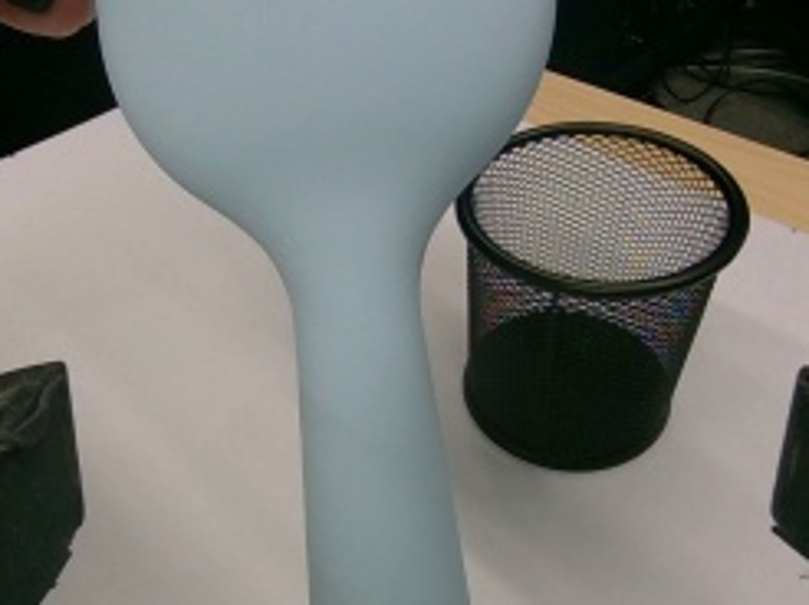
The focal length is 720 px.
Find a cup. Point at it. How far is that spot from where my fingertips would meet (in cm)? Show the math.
Where the fingertips would meet: pixel (416, 395), depth ≈ 11.2 cm
Cup: pixel (600, 208), depth ≈ 27.1 cm
Ahead = object depth − fingertip depth = 27.1 − 11.2 = 15.9 cm
Right of the fingertips ≈ 8.3 cm
Down from the fingertips ≈ -5.9 cm
Straight-line distance = √(ahead² + right² + down²) = √(15.9² + 8.3² + (-5.9)²) = 18.9 cm
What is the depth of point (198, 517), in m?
0.273
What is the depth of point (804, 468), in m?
0.084
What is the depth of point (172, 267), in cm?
37.9
